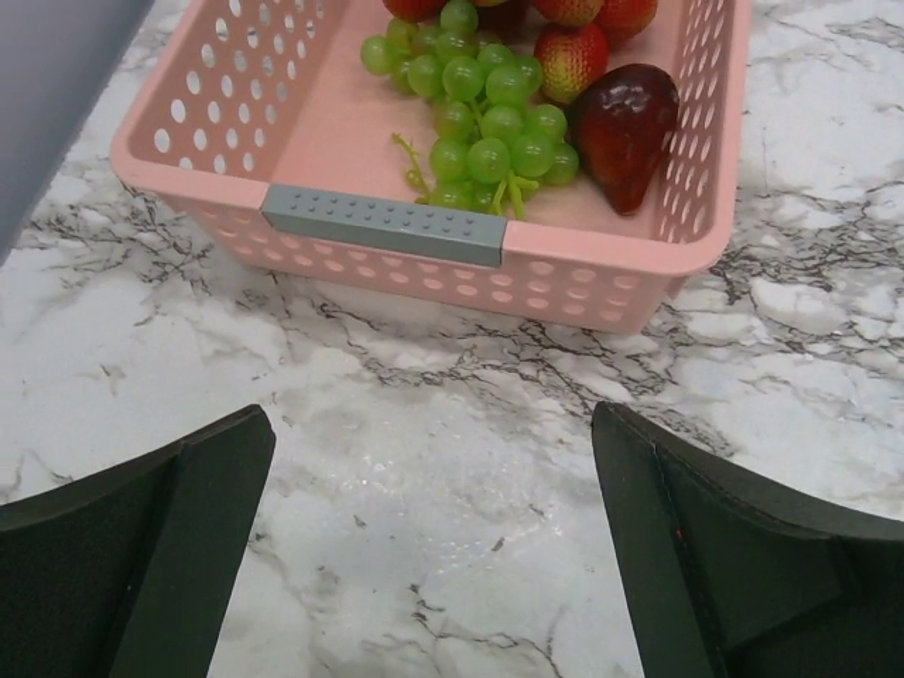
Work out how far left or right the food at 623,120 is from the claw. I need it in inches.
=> Right: 3.1 in
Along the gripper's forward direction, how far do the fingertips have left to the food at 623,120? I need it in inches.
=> Approximately 5.6 in
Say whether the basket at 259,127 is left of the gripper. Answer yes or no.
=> Yes
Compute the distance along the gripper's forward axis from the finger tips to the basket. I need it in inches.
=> Approximately 6.8 in
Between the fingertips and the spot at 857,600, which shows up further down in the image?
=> The spot at 857,600
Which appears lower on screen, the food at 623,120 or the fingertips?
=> The fingertips
